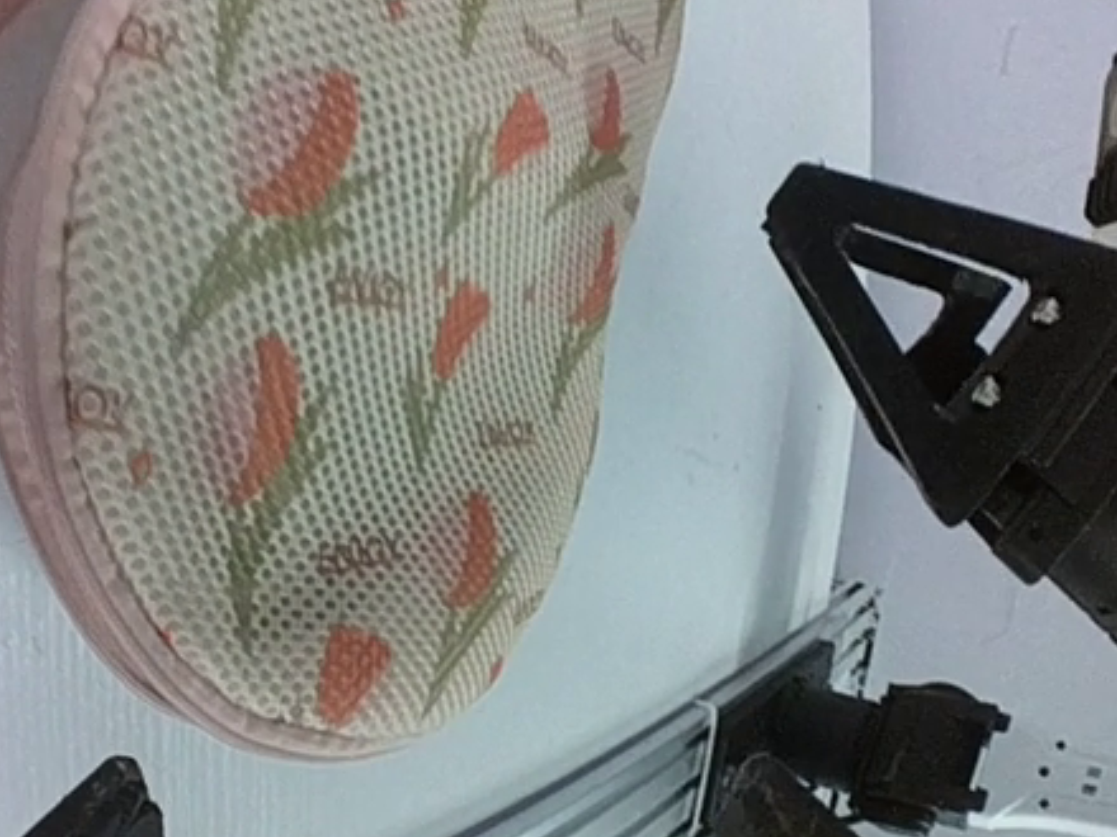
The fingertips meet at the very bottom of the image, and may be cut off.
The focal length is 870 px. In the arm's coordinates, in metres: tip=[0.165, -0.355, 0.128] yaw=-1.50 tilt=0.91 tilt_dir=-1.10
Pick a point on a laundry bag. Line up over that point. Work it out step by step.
Laundry bag: pixel (346, 254)
Going straight down, the gripper lands at: (170, 659)
Gap right in the picture ≈ 0.041 m
Gap up in the picture ≈ 0.063 m
Picture right, in the arm's axes = (cos(yaw), sin(yaw)) = (cos(-1.50), sin(-1.50)) = (0.071, -0.997)
Picture up, in the arm's axes = (-sin(yaw), cos(yaw)) = (0.997, 0.071)
Move = gap right × picture right + gap up × picture up = 0.041 × (0.071, -0.997) + 0.063 × (0.997, 0.071) = (0.066, -0.036) m
Target = tip + move = (0.165, -0.355) + (0.066, -0.036) = (0.231, -0.391) m
Distance to move = √(0.066² + (-0.036)²) = 0.075 m
Lined up before the move (within 0.02 m)? 0.075 ≥ 0.02, so no
